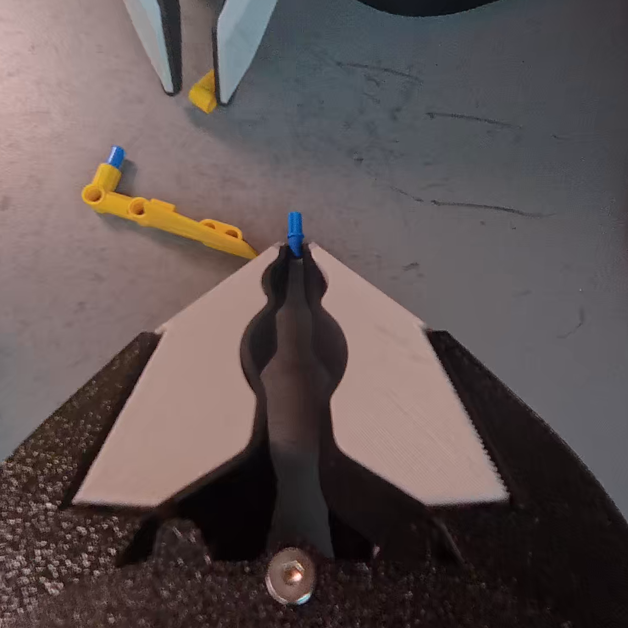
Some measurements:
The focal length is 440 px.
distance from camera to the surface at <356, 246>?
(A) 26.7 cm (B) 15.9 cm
B

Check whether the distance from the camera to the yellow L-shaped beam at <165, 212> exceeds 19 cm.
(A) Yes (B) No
B

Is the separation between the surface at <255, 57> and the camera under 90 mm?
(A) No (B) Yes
A

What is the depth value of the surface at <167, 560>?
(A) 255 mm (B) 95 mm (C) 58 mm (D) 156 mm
C

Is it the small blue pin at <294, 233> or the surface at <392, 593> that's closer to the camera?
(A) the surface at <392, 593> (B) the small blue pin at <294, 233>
A

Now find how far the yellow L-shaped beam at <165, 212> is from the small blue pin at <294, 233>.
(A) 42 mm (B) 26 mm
A

